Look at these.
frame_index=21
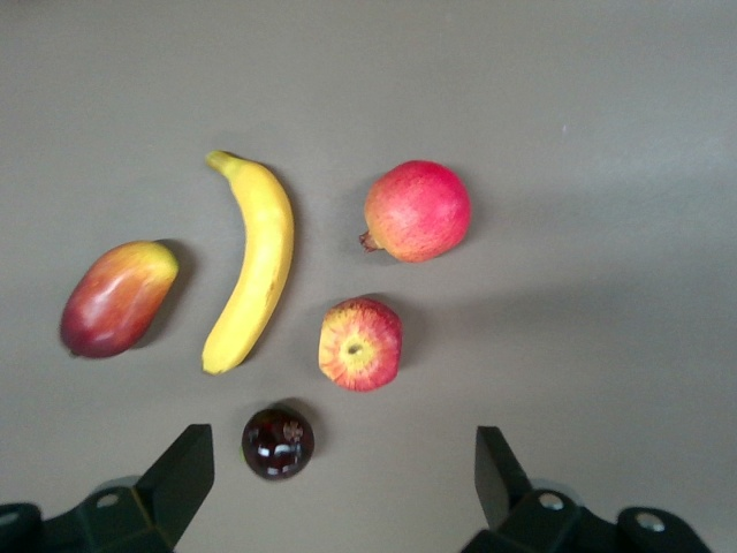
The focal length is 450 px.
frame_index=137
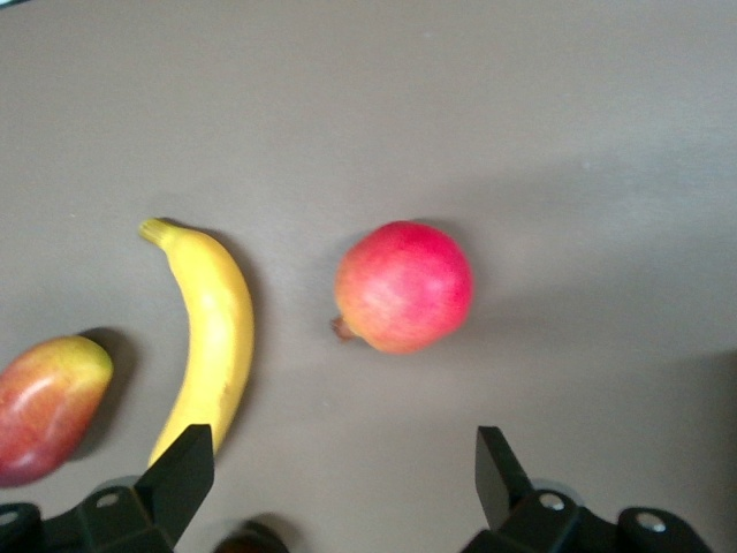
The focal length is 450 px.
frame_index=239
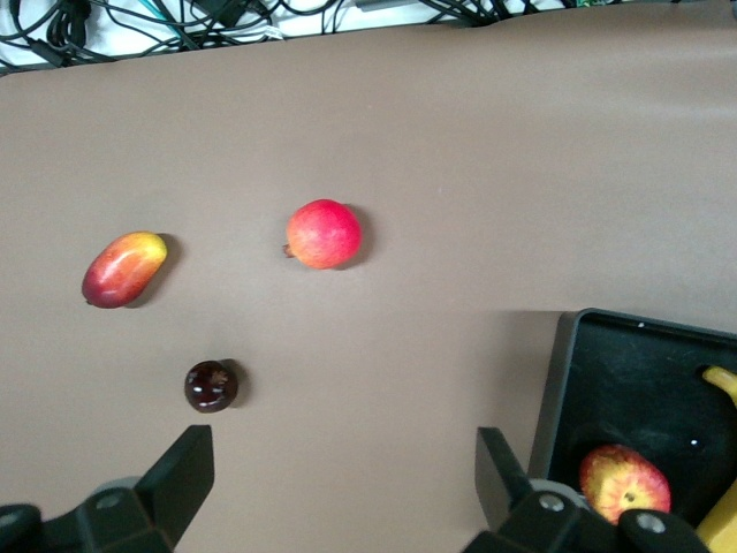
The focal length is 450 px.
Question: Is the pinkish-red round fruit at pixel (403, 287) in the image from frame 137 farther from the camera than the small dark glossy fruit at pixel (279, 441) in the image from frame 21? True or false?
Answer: false

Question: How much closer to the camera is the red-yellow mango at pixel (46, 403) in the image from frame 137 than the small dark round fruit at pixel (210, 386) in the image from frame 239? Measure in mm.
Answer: 228 mm

